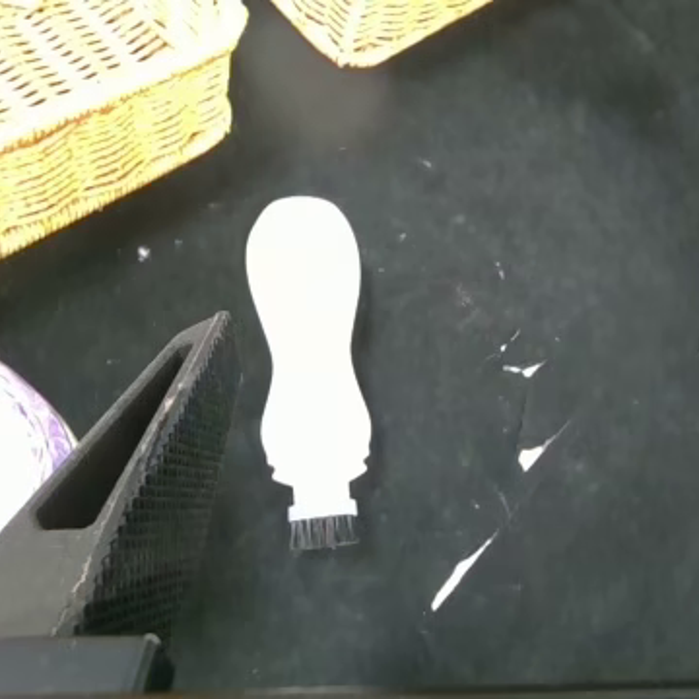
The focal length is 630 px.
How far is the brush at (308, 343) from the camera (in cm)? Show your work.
Real size ~ 14.9 cm
Edge pixels: (298, 196), (322, 549)
Apparent size = sqrt((322 - 298)**2 + (549 - 196)**2) = 354 px
Depth = focal length * real size / apparent size = 630 * 14.9 / 354 = 26.5 cm
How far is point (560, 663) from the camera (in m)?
0.260
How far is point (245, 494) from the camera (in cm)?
25.0
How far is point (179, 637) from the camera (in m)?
0.226
